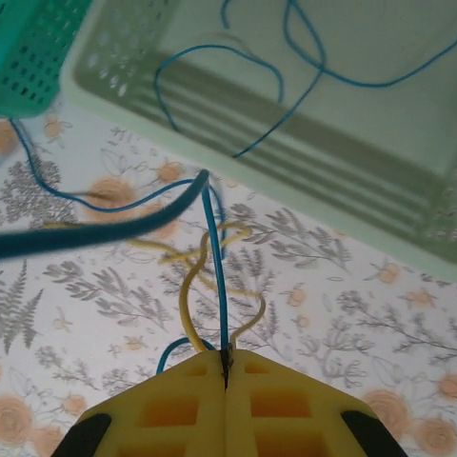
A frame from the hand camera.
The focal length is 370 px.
Which way should the pale green basket seen at (410, 167) slide to reach the farther side edge of the photo, left or right?
A: right
B: left
Answer: B
In a 1x2 grid whose cells are indexed by decreasing x, which cell contains the teal basket seen at (0, 71), column 0 or column 1?
A: column 1
B: column 0
Answer: A
